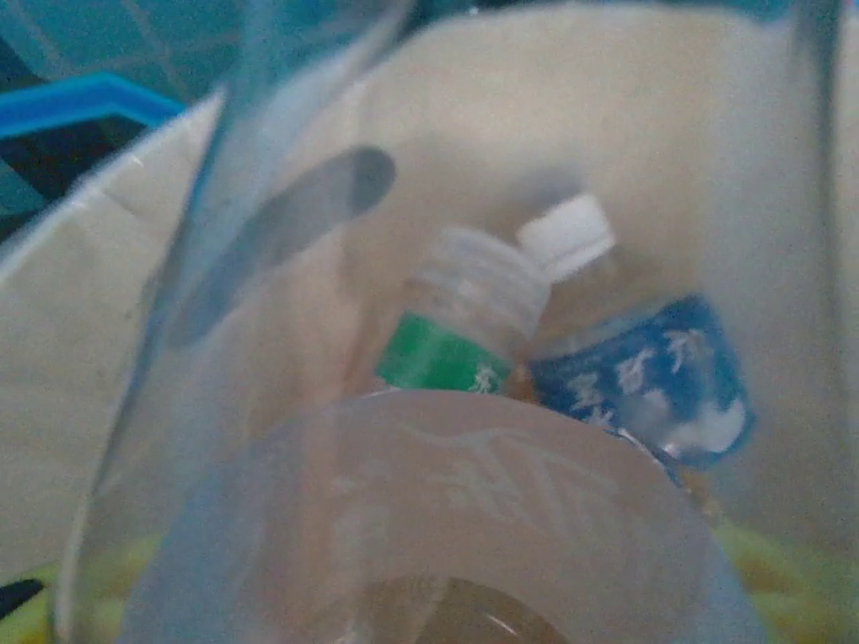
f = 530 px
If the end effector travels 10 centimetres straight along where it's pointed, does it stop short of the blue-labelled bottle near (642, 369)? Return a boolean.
false

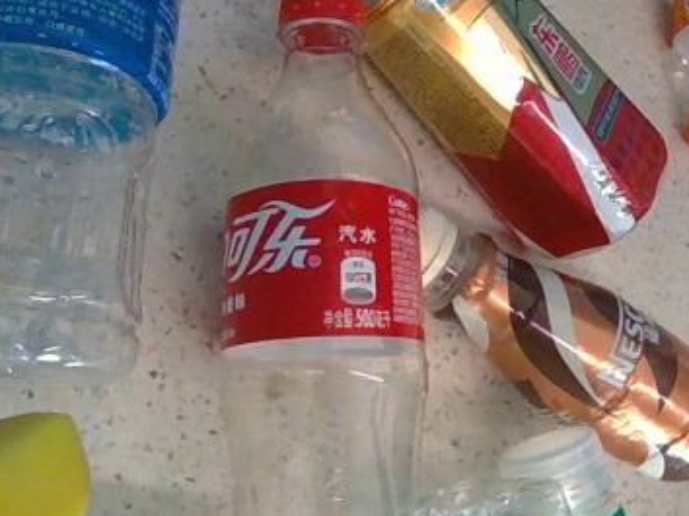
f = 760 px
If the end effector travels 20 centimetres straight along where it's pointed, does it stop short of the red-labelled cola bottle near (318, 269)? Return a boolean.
false

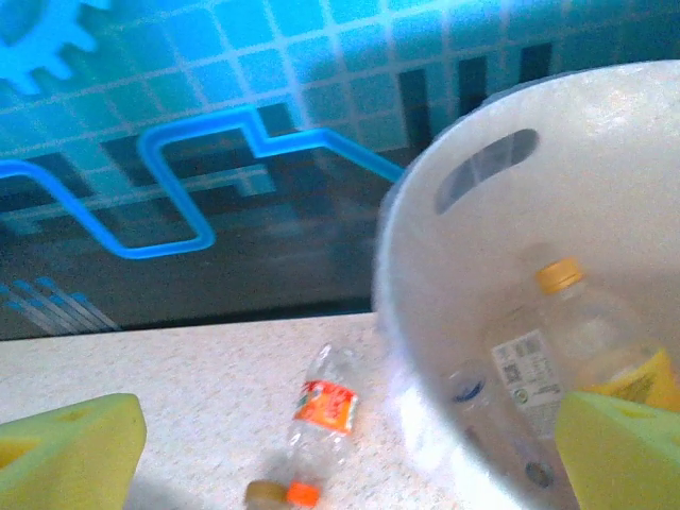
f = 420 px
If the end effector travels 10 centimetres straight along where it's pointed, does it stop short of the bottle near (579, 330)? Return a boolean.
true

